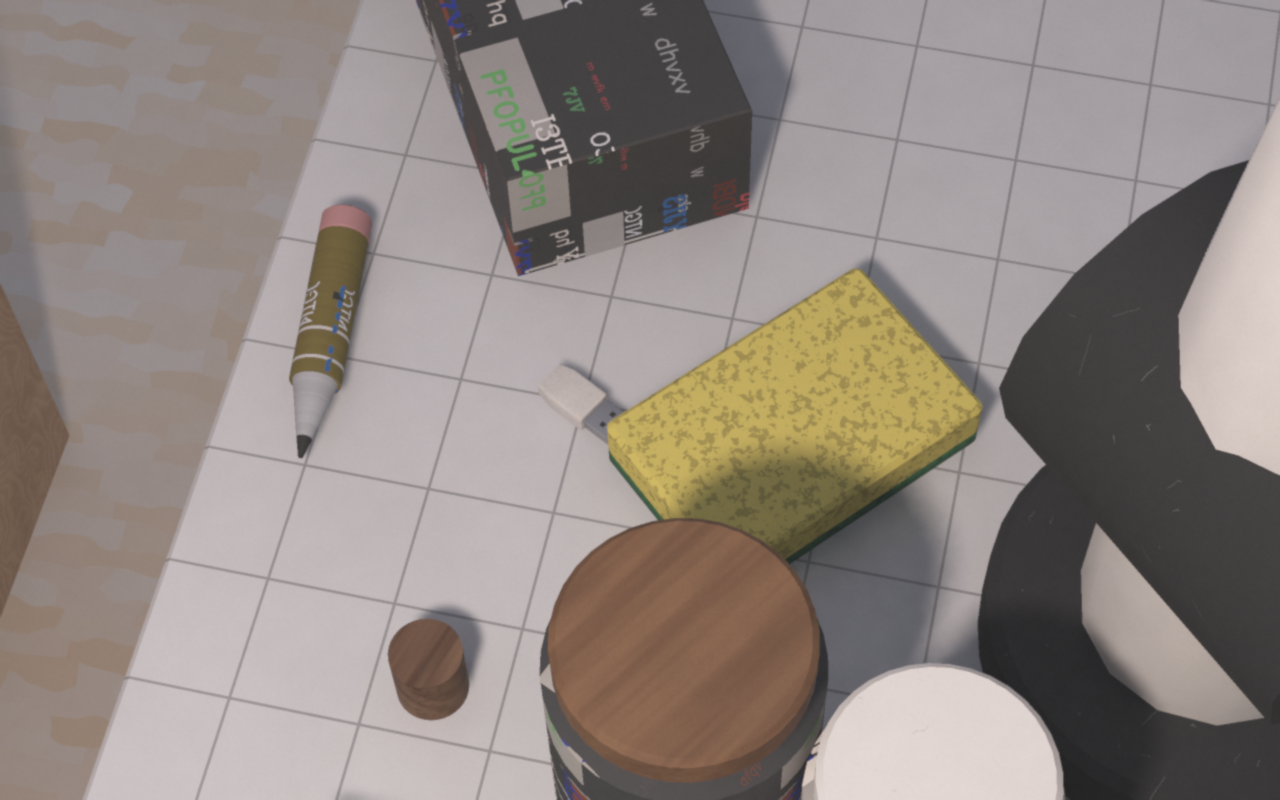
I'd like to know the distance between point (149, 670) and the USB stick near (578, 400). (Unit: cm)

17.5 centimetres

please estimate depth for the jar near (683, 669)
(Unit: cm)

68.1 centimetres

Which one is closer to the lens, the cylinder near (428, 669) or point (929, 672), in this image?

point (929, 672)

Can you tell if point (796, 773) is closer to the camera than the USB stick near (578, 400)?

yes

